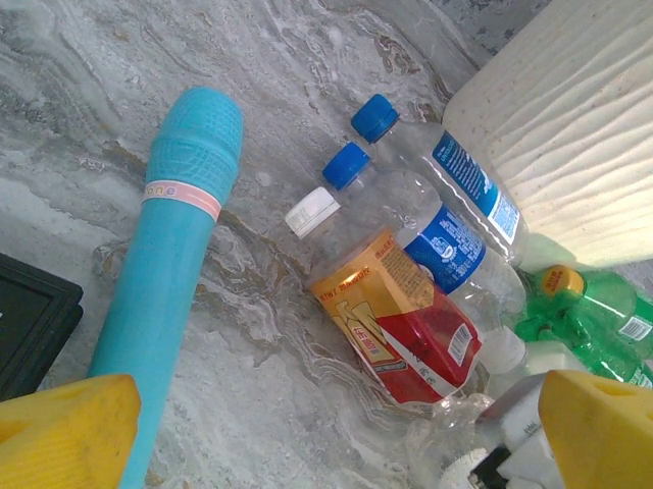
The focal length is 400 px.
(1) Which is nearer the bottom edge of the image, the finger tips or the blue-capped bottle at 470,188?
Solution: the finger tips
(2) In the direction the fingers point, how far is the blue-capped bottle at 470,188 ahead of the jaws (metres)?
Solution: 0.200 m
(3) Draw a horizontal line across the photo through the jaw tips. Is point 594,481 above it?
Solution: no
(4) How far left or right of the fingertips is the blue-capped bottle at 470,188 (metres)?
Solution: right by 0.093 m
